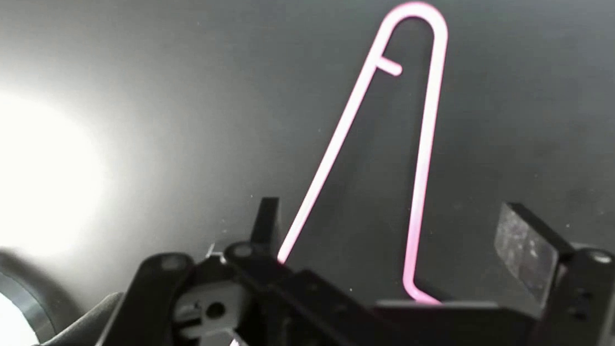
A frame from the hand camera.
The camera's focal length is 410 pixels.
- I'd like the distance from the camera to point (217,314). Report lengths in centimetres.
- 11.5 centimetres
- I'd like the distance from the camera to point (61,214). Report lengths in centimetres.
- 38.3 centimetres
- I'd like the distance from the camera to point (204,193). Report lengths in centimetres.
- 32.3 centimetres
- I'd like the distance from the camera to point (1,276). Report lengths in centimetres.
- 43.7 centimetres
